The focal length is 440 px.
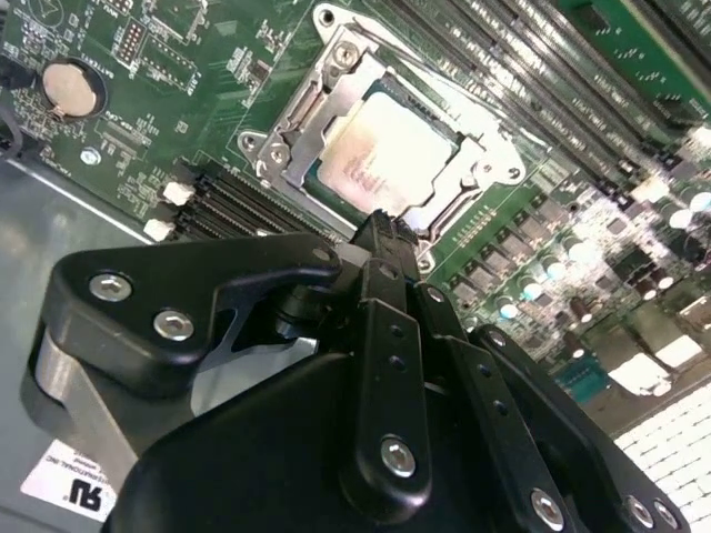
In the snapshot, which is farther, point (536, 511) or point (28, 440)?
point (28, 440)

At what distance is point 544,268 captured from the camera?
19.7 centimetres

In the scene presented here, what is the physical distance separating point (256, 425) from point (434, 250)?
0.492 feet

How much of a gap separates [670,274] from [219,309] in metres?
0.200

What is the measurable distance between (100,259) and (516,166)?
156 mm

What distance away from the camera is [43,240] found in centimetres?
16.6

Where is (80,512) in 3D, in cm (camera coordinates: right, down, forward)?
(-7.1, 6.5, 11.4)

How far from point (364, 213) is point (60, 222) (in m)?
0.124

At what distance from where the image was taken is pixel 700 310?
0.628 feet

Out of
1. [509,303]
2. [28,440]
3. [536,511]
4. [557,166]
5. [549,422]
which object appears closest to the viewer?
[536,511]

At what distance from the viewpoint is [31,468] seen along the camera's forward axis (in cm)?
11.4

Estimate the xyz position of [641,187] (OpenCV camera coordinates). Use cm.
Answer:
(10.9, -2.9, 16.5)

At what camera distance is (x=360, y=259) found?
129mm

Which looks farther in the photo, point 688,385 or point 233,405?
point 688,385

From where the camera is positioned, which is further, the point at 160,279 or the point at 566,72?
the point at 566,72

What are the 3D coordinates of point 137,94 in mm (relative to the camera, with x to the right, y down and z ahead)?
(-85, -67, 173)

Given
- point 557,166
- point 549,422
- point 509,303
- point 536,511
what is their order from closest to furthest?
point 536,511 < point 549,422 < point 557,166 < point 509,303

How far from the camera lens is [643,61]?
0.138m

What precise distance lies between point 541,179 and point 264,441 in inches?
6.35

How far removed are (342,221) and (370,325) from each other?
108 mm

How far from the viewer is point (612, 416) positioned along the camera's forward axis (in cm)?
21.1

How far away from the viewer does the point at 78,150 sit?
186mm

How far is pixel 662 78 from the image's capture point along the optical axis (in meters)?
0.139
